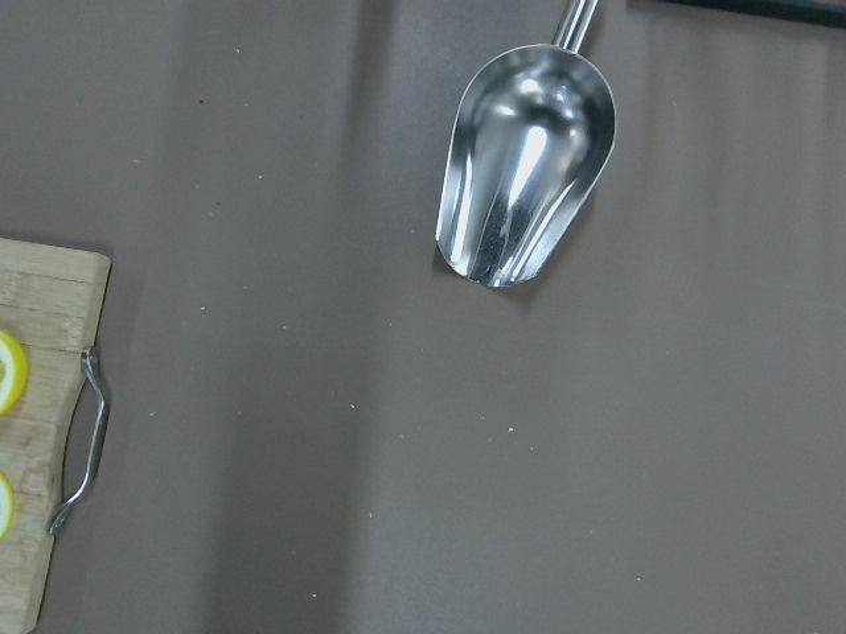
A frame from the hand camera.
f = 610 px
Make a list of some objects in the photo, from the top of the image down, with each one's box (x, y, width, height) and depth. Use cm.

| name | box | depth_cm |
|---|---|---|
| metal scoop | [436, 0, 180, 287] | 38.4 |
| wooden cutting board | [0, 239, 110, 395] | 38.6 |
| yellow lemon slice | [0, 330, 28, 83] | 36.7 |
| yellow lemon slice | [0, 472, 15, 67] | 36.8 |

